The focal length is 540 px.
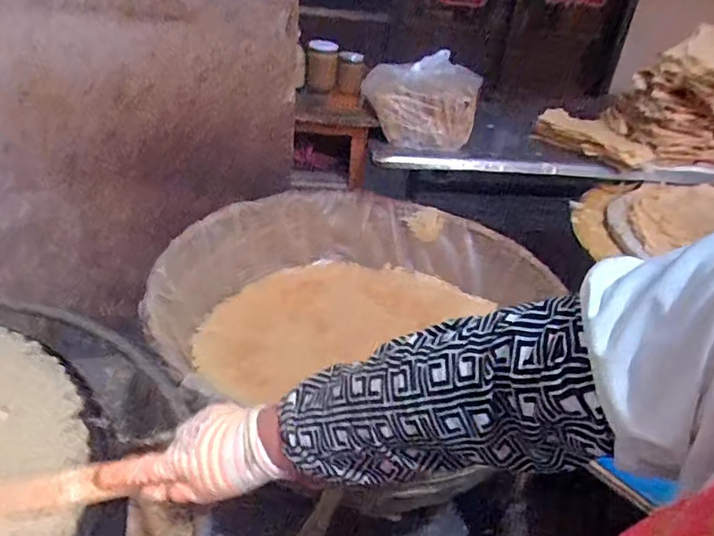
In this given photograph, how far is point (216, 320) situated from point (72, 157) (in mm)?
509

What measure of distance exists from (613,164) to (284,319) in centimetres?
84.2

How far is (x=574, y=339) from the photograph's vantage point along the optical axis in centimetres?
30.8

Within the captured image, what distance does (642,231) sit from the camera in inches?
40.80

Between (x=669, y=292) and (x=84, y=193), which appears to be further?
(x=84, y=193)

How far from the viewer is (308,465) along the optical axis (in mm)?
435

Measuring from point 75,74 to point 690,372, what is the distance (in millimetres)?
1172

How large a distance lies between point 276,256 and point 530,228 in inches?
31.70

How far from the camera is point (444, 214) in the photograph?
1262 millimetres

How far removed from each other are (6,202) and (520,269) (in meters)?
1.130

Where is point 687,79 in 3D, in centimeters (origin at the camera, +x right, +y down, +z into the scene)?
(84.0, -47.9, 137.3)

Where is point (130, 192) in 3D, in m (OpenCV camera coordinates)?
(-0.532, -0.177, 1.267)

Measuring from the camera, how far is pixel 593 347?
29.2 centimetres

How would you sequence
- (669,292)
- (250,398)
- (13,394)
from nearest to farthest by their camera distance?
(669,292)
(13,394)
(250,398)

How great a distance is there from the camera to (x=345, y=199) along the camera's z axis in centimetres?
126.7

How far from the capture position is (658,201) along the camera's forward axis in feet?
3.741

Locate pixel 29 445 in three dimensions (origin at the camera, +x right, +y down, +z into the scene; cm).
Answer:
(-31.5, 17.0, 52.0)

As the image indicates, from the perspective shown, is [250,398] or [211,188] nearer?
[250,398]

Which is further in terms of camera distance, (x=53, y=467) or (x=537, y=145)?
(x=537, y=145)

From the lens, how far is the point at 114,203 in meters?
1.272

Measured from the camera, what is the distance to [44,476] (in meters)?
0.491

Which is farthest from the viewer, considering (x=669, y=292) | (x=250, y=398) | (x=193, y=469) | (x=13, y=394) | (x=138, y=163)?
(x=138, y=163)

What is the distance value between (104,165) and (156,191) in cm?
12.3
